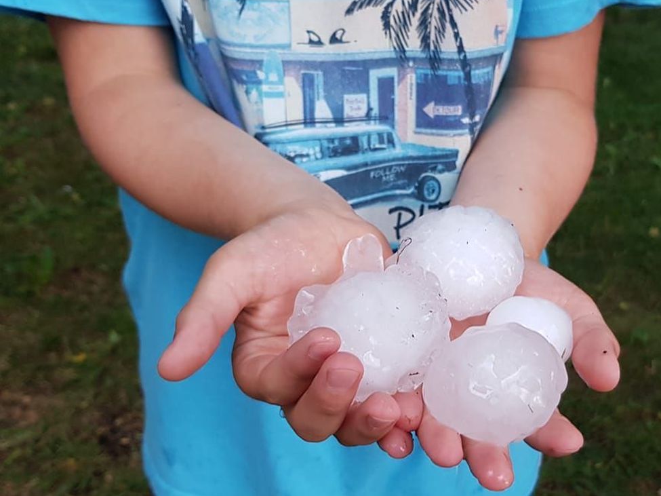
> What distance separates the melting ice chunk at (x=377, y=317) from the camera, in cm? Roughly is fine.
43 centimetres
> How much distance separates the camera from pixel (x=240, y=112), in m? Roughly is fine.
0.46 metres
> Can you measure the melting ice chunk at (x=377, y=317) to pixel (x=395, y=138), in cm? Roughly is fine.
7 centimetres
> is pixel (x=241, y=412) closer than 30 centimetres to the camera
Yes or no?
No
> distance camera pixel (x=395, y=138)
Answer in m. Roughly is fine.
0.46 metres
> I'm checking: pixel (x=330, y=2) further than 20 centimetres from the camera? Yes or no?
Yes
